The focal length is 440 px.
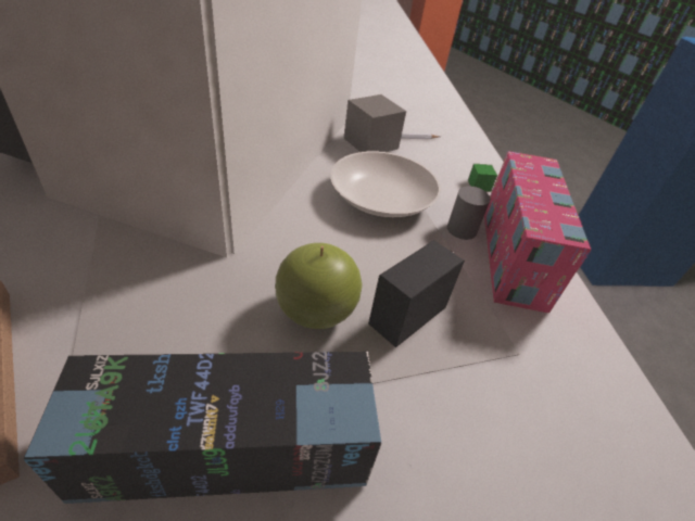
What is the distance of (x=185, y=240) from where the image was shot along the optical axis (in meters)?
0.472

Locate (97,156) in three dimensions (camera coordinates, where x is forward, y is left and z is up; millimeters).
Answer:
(436, 249, 103)

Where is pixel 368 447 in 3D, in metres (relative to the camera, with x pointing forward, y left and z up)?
(0.268, -0.013, -0.115)

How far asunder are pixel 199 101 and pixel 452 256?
25.5 cm

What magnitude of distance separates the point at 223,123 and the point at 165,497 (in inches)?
11.28

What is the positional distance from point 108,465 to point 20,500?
9.1 cm

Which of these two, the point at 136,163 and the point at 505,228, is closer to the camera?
the point at 136,163

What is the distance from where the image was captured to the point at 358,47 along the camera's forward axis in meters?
1.031

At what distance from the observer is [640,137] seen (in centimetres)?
148.1

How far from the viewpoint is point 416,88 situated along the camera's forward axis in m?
0.881

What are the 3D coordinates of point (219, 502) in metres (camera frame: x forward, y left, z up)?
(0.297, 0.086, -0.164)

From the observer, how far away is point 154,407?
0.266m

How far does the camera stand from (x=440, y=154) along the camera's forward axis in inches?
27.14

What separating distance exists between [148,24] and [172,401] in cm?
27.2

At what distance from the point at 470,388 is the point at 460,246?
19.3cm

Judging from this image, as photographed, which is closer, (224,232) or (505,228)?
(224,232)

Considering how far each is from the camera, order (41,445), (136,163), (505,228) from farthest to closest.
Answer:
(505,228), (136,163), (41,445)

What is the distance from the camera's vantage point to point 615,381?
406mm

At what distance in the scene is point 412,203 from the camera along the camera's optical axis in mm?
571

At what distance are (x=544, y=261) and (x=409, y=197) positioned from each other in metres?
0.214

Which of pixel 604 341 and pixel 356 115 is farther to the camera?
pixel 356 115

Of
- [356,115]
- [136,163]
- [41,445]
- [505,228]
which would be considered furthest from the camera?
[356,115]

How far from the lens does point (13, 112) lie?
1.432 ft
